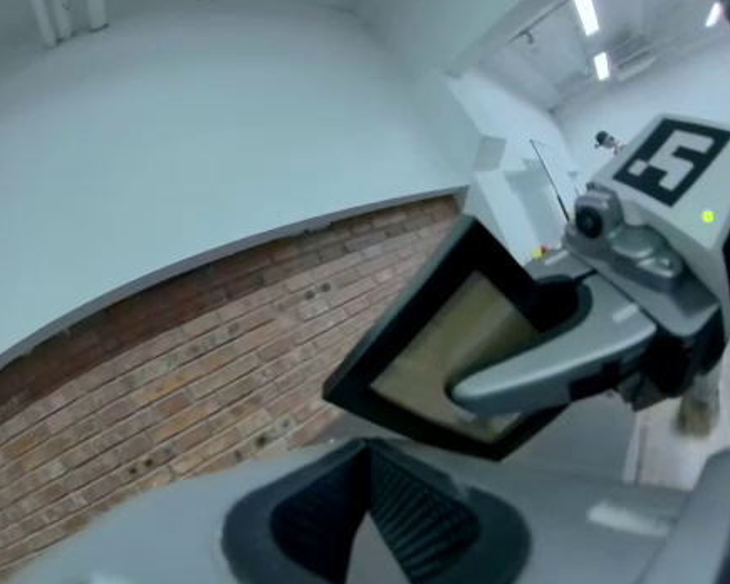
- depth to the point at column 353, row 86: 113 cm
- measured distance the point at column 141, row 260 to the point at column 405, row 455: 77 cm
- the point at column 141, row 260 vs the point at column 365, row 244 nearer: the point at column 141, row 260
